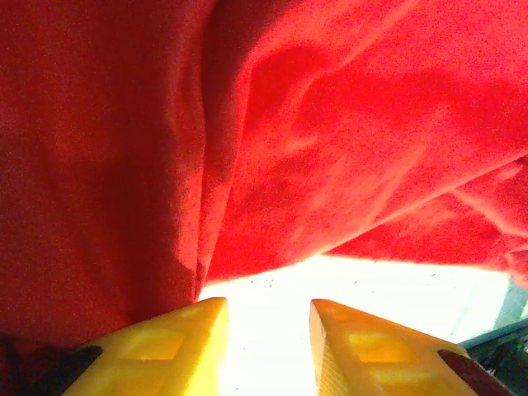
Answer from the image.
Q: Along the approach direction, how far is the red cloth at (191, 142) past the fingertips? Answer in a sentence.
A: Only counting the approach direction, the red cloth at (191, 142) is forward of the fingertip plane by 0.03 m.
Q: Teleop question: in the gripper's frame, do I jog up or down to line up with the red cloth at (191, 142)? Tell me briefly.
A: It's up.
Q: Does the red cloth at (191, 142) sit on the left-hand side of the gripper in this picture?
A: Yes
